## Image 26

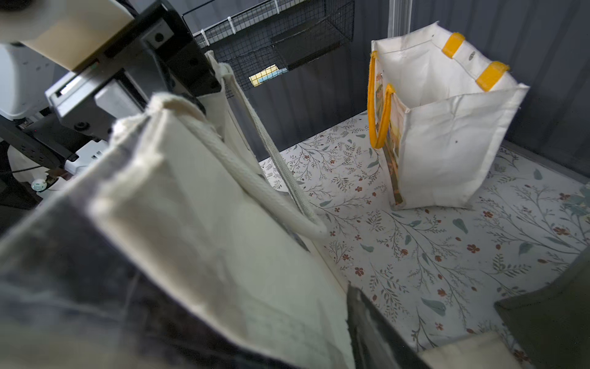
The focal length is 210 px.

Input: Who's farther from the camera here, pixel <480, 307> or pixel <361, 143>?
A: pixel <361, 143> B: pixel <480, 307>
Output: A
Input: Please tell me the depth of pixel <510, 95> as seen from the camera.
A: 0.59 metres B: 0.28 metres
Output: B
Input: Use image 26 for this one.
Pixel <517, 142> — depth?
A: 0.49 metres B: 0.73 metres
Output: A
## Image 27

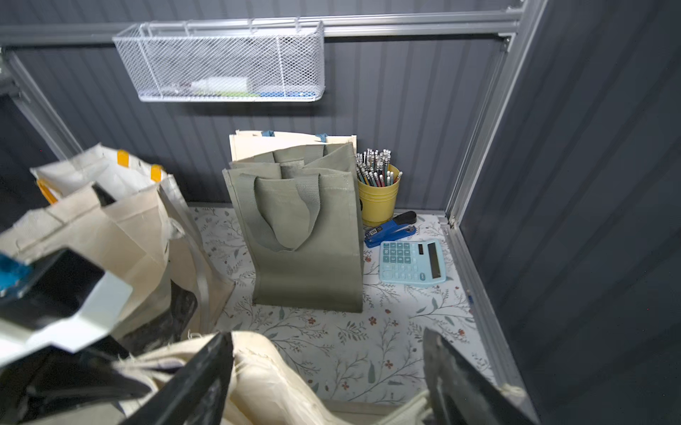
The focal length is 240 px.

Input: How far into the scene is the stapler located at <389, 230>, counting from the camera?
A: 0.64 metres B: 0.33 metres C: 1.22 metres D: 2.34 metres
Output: A
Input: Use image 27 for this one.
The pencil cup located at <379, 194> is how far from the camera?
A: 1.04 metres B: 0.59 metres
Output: B
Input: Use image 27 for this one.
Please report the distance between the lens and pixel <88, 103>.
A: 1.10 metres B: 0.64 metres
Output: B
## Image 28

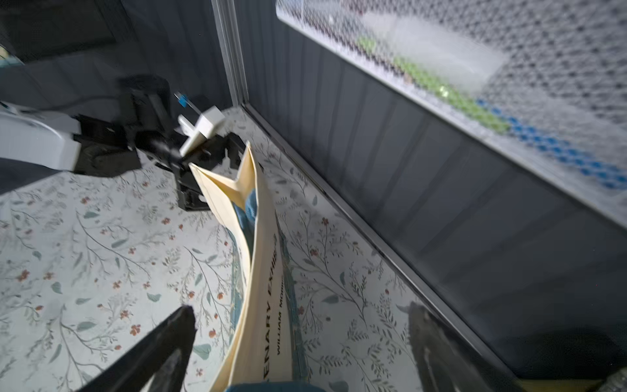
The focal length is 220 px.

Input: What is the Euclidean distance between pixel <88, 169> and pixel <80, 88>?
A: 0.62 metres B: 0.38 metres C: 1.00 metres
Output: B
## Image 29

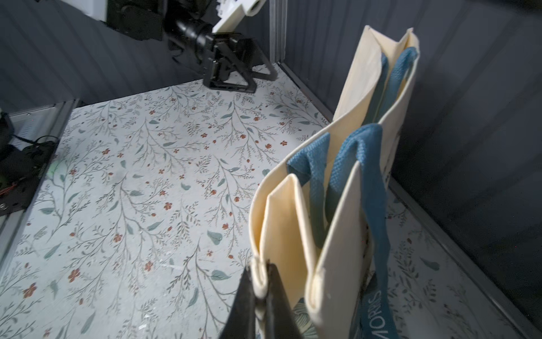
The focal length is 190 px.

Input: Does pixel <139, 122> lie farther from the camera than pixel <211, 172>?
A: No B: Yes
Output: B
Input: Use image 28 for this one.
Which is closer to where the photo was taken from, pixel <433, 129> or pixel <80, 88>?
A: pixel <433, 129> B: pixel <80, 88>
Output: A
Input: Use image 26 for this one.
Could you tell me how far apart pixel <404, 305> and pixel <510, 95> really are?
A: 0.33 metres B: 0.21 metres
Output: A
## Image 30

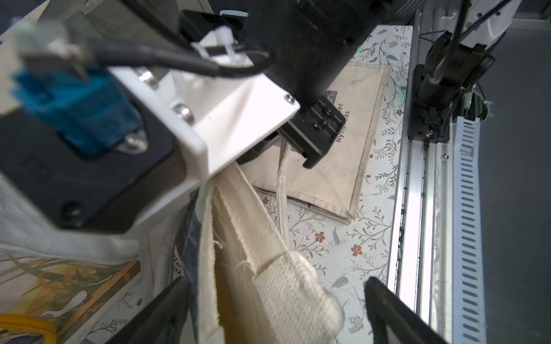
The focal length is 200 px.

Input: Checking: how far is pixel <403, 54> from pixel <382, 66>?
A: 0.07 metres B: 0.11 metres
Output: A
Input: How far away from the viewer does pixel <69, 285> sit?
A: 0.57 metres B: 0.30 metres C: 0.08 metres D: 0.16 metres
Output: B
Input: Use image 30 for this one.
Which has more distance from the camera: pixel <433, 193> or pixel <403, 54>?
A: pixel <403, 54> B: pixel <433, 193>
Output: A
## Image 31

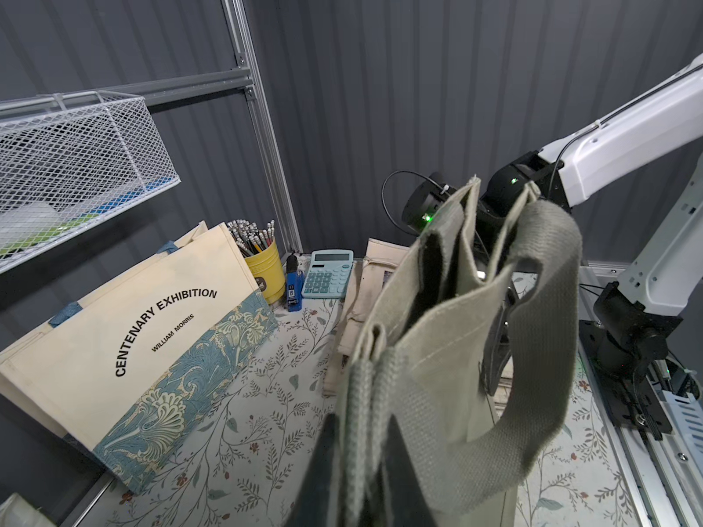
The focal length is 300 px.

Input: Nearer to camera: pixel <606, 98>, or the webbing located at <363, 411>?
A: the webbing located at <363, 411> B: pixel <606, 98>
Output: A
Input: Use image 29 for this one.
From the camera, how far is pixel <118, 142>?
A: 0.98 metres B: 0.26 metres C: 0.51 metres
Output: C
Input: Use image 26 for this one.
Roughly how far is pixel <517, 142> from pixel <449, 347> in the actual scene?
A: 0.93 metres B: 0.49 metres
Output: B
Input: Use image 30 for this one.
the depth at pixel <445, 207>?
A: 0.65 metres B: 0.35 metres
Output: B
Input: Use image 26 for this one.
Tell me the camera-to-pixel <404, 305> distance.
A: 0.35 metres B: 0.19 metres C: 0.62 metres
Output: A
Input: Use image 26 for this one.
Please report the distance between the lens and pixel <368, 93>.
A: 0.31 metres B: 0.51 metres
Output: B
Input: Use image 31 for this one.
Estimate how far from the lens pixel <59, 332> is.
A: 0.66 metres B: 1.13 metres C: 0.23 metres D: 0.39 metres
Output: D
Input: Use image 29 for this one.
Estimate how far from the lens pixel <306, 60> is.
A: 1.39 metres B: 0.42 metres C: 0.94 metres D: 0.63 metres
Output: D
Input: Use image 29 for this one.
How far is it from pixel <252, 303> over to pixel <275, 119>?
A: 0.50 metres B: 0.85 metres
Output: A
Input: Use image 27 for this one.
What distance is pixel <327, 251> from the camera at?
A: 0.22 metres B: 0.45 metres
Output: B
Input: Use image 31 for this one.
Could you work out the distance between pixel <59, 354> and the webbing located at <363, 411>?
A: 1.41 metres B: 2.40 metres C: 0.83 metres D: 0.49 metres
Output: D
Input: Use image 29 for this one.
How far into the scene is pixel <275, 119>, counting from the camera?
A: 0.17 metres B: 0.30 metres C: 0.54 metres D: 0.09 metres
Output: C
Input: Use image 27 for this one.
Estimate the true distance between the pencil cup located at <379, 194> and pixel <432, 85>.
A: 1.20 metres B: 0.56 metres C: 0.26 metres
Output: C
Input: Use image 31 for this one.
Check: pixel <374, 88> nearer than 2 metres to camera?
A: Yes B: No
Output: A
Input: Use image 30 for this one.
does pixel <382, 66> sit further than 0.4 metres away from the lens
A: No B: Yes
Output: B
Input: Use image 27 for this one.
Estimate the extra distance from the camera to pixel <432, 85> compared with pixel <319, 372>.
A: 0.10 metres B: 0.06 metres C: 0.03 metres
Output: A
